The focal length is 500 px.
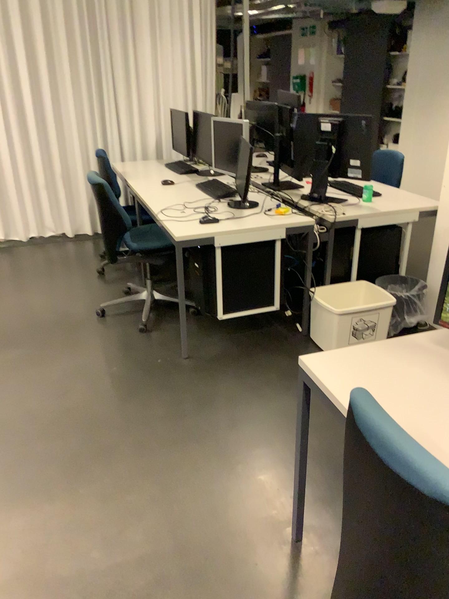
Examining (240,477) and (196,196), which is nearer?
(240,477)

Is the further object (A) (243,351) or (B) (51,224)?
(B) (51,224)

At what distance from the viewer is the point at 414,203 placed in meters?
3.04

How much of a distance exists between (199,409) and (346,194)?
5.40 feet

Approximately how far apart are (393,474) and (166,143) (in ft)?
14.8

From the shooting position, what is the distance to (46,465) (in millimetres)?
2068

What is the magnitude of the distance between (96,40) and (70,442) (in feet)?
12.0

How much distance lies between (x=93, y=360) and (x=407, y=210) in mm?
2027

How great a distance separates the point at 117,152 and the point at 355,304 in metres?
3.06

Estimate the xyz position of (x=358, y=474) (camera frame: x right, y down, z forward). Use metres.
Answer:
(0.24, 0.33, 0.91)

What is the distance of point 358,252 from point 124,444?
1.75m

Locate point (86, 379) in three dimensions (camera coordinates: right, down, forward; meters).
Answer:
(-0.73, 0.46, 2.66)

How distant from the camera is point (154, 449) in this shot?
2.16 m

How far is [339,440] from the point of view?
2.12 metres

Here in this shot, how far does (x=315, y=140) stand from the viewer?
3.11 meters

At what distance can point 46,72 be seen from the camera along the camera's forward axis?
4.39 m

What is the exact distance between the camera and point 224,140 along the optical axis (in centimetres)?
350

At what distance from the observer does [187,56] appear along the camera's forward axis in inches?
186

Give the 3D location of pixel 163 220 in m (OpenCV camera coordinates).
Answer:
(-0.34, -0.42, 2.88)

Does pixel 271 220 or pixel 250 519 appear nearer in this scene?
pixel 250 519

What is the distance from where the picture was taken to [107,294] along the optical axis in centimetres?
365

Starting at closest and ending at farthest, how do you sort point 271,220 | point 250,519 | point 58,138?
point 250,519, point 271,220, point 58,138

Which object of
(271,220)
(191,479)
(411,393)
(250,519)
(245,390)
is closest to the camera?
(411,393)
